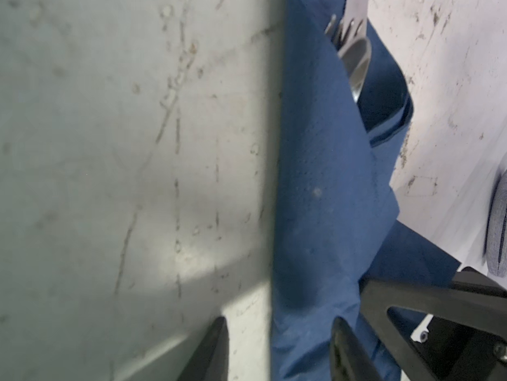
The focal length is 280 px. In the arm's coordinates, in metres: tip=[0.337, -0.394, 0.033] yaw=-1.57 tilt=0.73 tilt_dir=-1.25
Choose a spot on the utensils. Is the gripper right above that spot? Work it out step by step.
Utensils: pixel (356, 29)
Spot straight below the gripper: (252, 310)
Offset right in the image ≈ 0.038 m
Offset up in the image ≈ 0.095 m
Image right, in the arm's axes = (cos(yaw), sin(yaw)) = (cos(-1.57), sin(-1.57)) = (0.001, -1.000)
Image up, in the arm's axes = (-sin(yaw), cos(yaw)) = (1.000, 0.001)
Move = offset right * image right + offset up * image up = 0.038 * (0.001, -1.000) + 0.095 * (1.000, 0.001) = (0.095, -0.038) m
New position = tip + move = (0.337, -0.394) + (0.095, -0.038) = (0.432, -0.432) m
Length of the move = sqrt(0.095^2 + (-0.038)^2) = 0.102 m
Lined up (within 0.02 m)? 0.102 >= 0.02, so no
